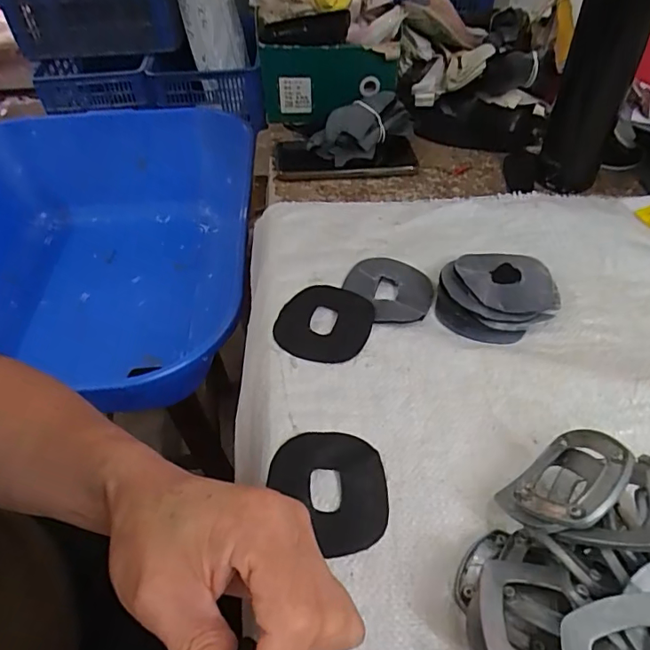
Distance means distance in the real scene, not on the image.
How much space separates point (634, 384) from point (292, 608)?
0.317m

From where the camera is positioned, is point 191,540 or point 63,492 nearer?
point 191,540

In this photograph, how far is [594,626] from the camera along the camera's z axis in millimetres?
228

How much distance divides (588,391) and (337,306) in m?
0.201

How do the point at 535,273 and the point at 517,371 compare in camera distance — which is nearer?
the point at 517,371

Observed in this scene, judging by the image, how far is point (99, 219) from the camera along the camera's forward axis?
93.7cm

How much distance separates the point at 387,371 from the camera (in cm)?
39.2

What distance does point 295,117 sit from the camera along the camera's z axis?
67.5 centimetres

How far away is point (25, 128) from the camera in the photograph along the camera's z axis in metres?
0.878

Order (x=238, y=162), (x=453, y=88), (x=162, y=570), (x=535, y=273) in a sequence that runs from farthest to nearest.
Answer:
(x=238, y=162)
(x=453, y=88)
(x=535, y=273)
(x=162, y=570)

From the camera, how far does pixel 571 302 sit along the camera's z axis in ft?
1.462

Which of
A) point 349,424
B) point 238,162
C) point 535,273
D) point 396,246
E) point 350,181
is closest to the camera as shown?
point 349,424

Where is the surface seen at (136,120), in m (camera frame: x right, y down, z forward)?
(-0.337, -0.365, 0.907)

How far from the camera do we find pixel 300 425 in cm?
35.7

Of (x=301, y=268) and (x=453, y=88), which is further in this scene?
(x=453, y=88)

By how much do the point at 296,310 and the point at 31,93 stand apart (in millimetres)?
2462

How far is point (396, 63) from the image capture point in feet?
2.062

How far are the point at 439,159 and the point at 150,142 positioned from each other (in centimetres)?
56.3

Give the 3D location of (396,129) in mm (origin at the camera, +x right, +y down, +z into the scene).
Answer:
(87, -238, 619)

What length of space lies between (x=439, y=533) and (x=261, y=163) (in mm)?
1131

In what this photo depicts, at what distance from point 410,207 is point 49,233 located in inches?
27.51

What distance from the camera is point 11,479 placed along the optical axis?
0.267 m

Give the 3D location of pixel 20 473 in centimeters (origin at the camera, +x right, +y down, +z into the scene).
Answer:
(-15.8, 7.7, 26.4)
